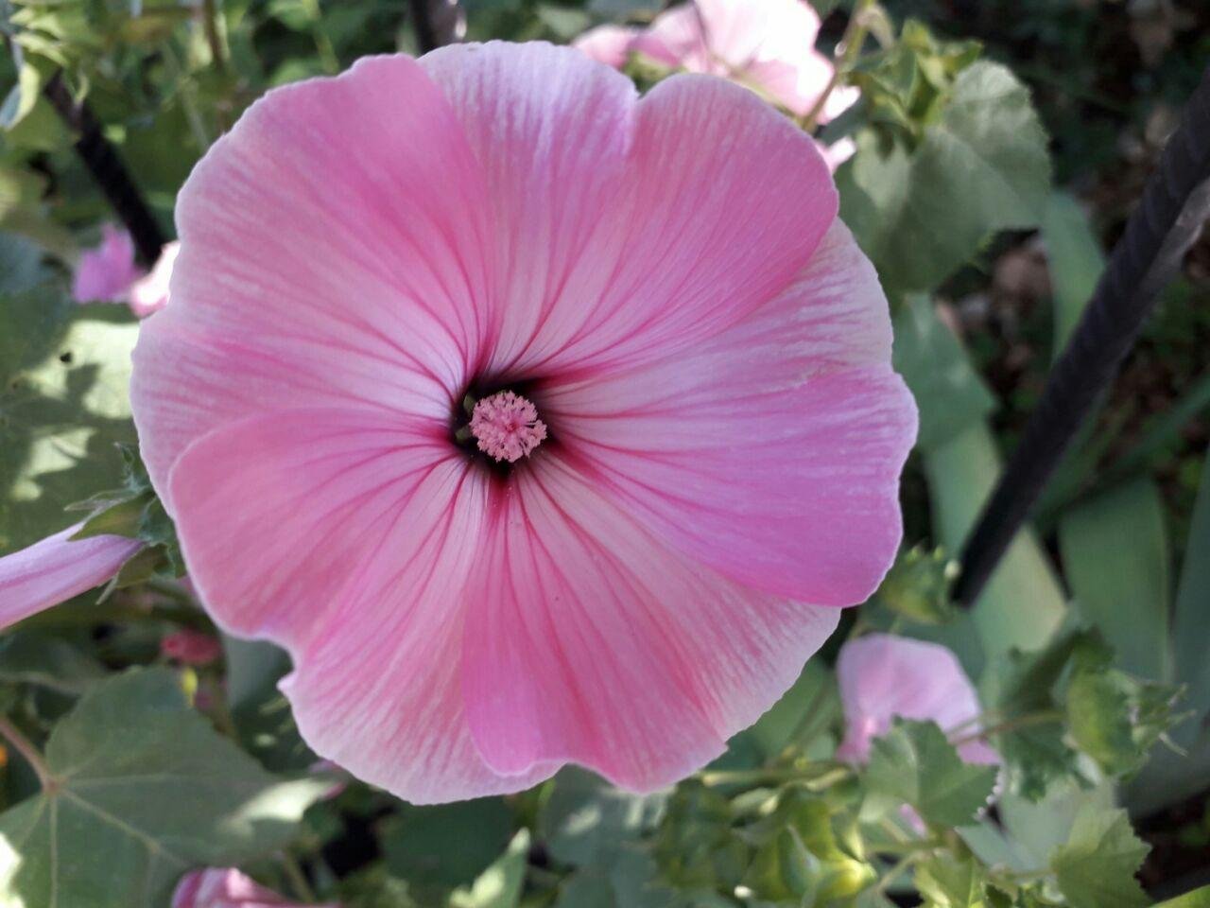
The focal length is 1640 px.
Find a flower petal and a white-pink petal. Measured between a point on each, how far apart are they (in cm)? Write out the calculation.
Flower petal: pixel (319, 263), depth ≈ 15.5 cm
White-pink petal: pixel (906, 692), depth ≈ 24.7 cm
Gap in the image plane ≈ 9.0 cm
Depth gap = 24.7 - 15.5 = 9.2 cm
Distance = √(gap in the image plane² + depth gap²) = √(9.0² + 9.2²) = 12.9 cm
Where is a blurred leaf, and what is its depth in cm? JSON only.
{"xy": [1024, 562], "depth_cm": 33.8}
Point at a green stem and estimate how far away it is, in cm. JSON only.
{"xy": [1013, 725], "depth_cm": 21.4}
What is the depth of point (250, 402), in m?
0.156
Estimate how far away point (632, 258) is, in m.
0.162
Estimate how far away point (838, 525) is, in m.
0.165
